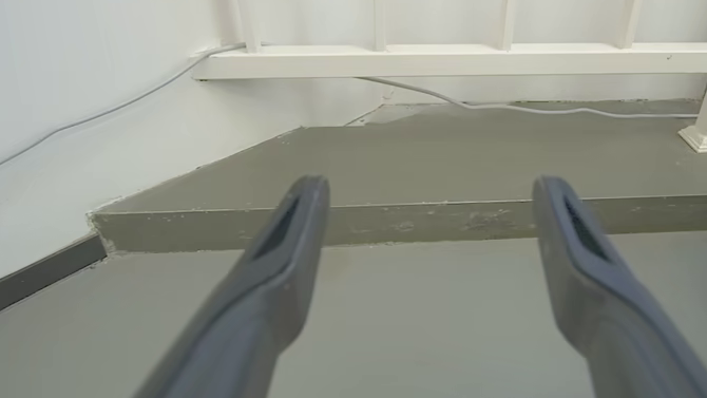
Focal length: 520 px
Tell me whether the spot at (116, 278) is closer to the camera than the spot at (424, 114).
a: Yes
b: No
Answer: a
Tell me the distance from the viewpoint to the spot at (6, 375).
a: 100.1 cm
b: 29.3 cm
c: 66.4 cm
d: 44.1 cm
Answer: c
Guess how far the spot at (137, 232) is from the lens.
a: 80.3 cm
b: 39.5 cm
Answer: a
